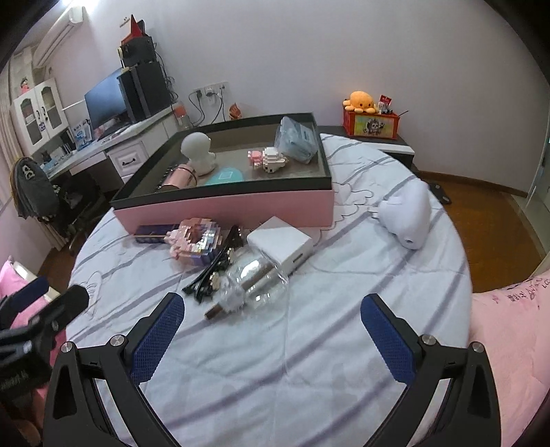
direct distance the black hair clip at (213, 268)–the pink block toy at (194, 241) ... 1.5 in.
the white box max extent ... 2.1 in.
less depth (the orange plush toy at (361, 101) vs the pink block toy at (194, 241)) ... The pink block toy.
